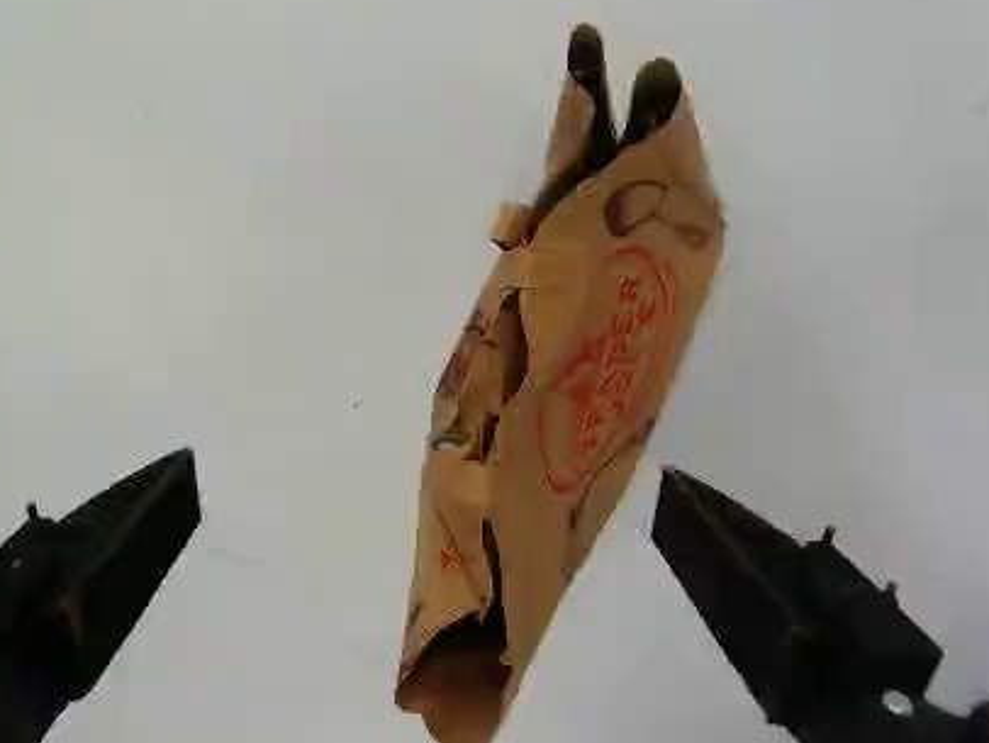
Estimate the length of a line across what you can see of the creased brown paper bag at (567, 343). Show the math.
Physical size ≈ 32.7 cm
Edges: (420, 712), (676, 72)
Apparent size = √((676 - 420)² + (712 - 72)²) = 689 px
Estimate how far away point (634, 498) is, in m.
0.568
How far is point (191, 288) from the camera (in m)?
0.682
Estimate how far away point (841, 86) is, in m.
0.514
